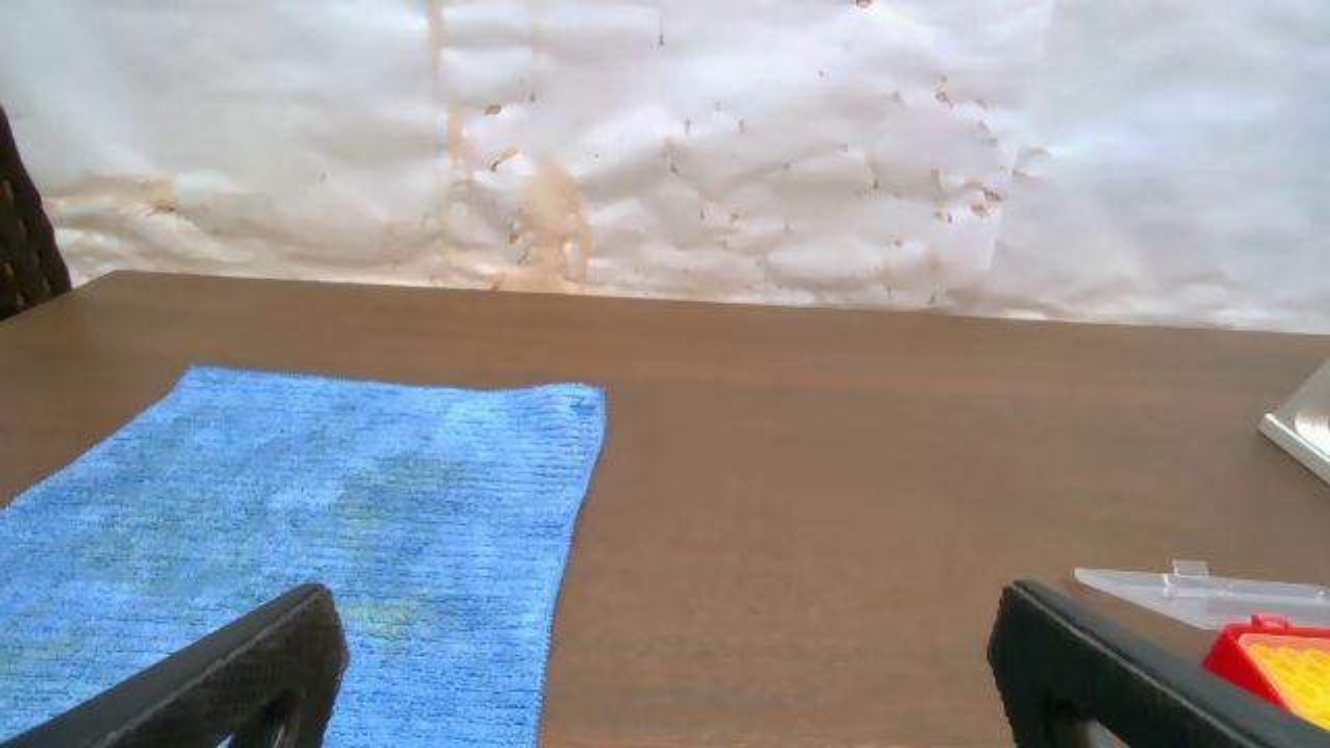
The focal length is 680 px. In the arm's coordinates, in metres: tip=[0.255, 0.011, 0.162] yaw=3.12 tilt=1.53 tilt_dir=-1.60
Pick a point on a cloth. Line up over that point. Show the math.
Cloth: pixel (314, 522)
Where the gripper would land: below the picture
Error right in the picture ≈ -0.179 m
Error up in the picture ≈ 0.188 m
Picture right, in the arm's axes = (cos(yaw), sin(yaw)) = (cos(3.12), sin(3.12)) = (-1.000, 0.022)
Picture up, in the arm's axes = (-sin(yaw), cos(yaw)) = (-0.022, -1.000)
Move = error right · picture right + error up · picture up = -0.179 · (-1.000, 0.022) + 0.188 · (-0.022, -1.000) = (0.175, -0.192) m
Goal = tip + move = (0.255, 0.011) + (0.175, -0.192) = (0.430, -0.181) m
Length of the move = √(0.175² + (-0.192)²) = 0.260 m
Lined up before moving (within 0.02 m)? 0.260 ≥ 0.02, so no
